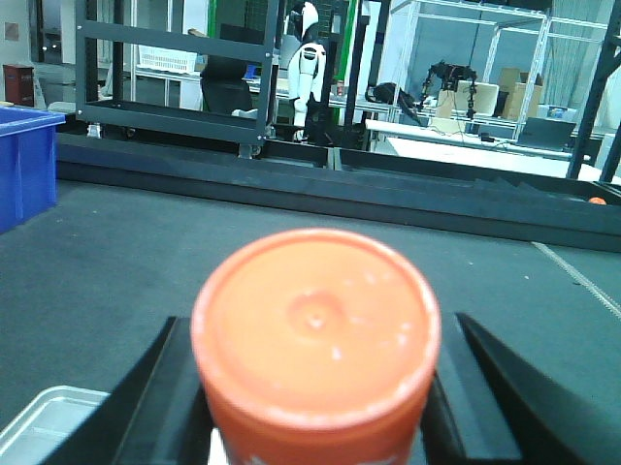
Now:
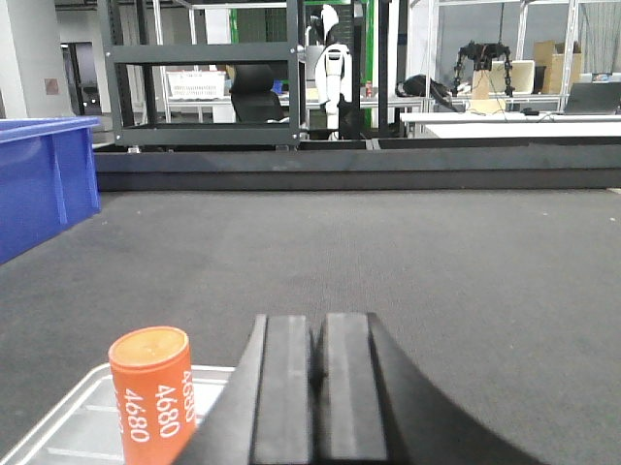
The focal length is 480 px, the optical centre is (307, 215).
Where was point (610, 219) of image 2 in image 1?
[525, 277]
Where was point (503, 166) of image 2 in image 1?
[443, 209]
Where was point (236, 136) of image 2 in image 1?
[200, 129]
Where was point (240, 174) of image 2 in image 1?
[199, 182]
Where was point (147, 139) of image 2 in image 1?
[110, 118]
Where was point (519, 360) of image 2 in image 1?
hidden
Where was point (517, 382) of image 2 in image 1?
hidden
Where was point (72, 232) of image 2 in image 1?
[26, 227]
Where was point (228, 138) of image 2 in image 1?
[192, 129]
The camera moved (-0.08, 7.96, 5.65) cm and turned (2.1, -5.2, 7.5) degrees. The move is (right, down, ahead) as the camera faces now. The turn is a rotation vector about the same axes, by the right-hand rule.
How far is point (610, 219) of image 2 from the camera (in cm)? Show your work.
Match in image 1: (525, 277)
Lens distortion: small
Without the rotation = (525, 277) rotated by (-2.1, 5.2, -7.5) degrees = (589, 265)
Parallax in y = 265 - 219 = 46 px
Pixels from centre = 265 - 215 = 50 px
Depth = (focal length * move down - pixels from centre * move ahead) / parallax = (480 * 7.96 - 50 * 5.65) / 46 = (3820.8 - 282.5) / 46 = 3538.3 / 46 = 76.9 cm
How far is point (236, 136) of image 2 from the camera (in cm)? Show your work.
Match in image 1: (200, 129)
Lens distortion: small
Without the rotation = (200, 129) rotated by (-2.1, 5.2, -7.5) degrees = (236, 160)
Parallax in y = 160 - 136 = 24 px
Pixels from centre = 160 - 215 = -55 px
Depth = (focal length * move down - pixels from centre * move ahead) / parallax = (480 * 7.96 - (-55) * 5.65) / 24 = (3820.8 - (-310.75)) / 24 = 4131.55 / 24 = 172.1 cm
